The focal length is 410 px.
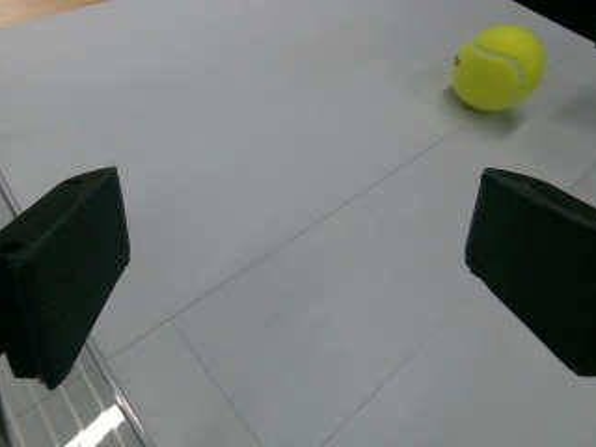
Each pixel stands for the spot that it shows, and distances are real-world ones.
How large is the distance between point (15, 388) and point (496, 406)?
0.229 meters

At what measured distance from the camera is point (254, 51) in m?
0.355

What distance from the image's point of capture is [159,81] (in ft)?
1.015

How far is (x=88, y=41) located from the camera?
325 millimetres

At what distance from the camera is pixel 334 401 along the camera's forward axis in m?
0.194

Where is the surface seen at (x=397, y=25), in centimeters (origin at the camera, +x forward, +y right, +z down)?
(43.0, 10.4, -20.8)

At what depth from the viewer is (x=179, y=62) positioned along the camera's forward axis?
0.327m

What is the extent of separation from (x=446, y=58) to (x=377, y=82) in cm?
9.8

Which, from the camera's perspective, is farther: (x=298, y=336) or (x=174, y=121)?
(x=174, y=121)

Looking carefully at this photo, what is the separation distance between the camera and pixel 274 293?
221mm

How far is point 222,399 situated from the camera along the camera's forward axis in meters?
0.184

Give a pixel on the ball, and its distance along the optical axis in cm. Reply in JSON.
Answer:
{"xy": [498, 66], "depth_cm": 31.5}

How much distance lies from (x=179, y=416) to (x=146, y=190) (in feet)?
0.436

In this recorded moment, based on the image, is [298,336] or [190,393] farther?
[298,336]

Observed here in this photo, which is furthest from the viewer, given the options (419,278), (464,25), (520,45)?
(464,25)

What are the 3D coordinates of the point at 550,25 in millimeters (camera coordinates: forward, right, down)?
(496, 298, -235)

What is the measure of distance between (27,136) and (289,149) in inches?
6.92

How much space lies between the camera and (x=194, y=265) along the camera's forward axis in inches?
8.69
